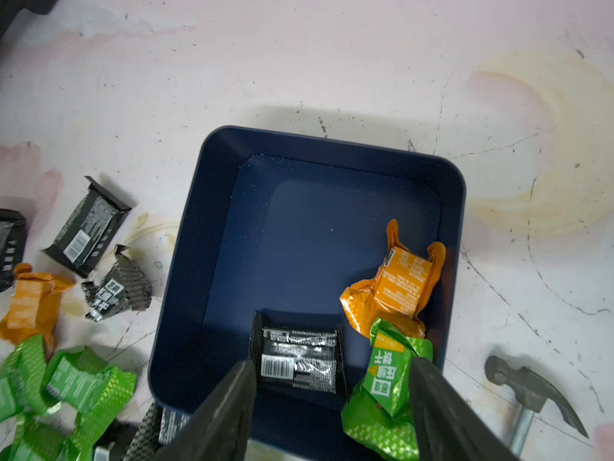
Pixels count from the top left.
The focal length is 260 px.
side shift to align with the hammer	Right by 0.140 metres.
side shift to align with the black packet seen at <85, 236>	Left by 0.232 metres.
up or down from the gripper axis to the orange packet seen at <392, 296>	Down.
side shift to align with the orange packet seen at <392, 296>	Right by 0.046 metres.
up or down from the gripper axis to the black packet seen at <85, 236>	Down.
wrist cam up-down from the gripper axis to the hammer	Down by 0.086 metres.
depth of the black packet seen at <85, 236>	0.243 metres.
